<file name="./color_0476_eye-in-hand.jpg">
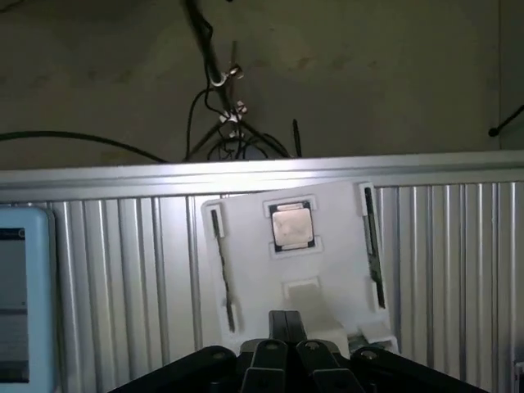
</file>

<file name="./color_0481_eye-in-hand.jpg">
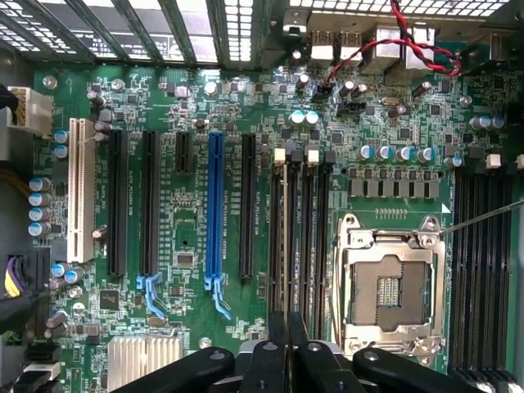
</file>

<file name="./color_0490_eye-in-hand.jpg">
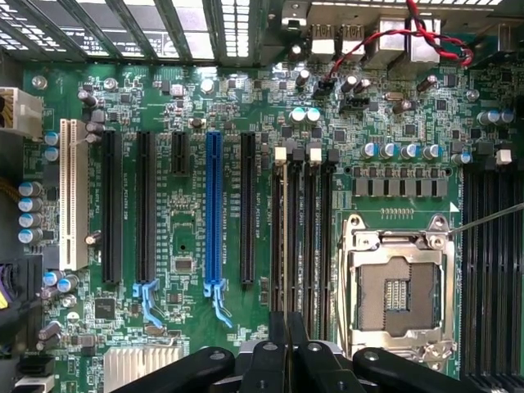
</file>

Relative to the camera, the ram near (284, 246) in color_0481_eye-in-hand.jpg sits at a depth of 204 mm.
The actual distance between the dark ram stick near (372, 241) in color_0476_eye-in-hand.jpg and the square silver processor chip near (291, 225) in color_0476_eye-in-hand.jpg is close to 92 mm.
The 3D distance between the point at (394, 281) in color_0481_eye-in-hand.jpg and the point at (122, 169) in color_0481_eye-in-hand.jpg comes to 192 mm.
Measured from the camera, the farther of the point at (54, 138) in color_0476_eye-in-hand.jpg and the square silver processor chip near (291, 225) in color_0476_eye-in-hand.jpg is the point at (54, 138) in color_0476_eye-in-hand.jpg.
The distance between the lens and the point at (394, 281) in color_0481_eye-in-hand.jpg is 215 mm.
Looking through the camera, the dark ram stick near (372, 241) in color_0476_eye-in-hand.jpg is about 355 mm away.
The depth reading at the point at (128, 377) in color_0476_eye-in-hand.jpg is 376 mm.
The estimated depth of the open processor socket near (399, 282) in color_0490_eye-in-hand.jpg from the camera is 205 mm.
